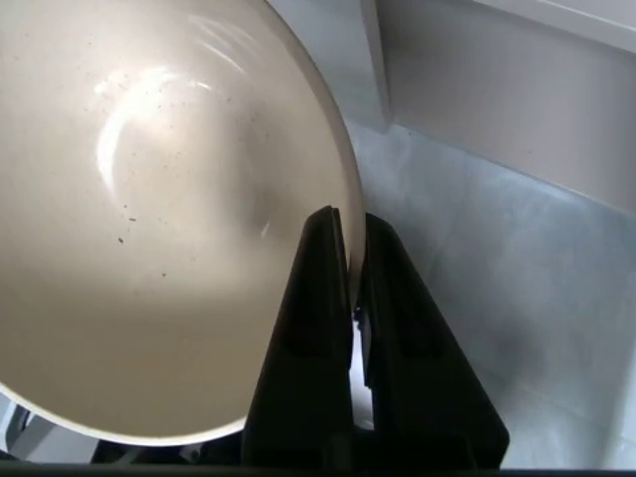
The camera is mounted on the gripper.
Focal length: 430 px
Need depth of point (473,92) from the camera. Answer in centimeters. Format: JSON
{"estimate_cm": 48}
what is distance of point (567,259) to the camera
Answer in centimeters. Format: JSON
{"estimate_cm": 58}
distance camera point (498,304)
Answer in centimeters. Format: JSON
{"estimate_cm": 60}
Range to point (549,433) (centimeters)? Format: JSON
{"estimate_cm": 58}
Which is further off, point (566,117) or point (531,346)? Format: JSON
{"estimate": "point (531,346)"}
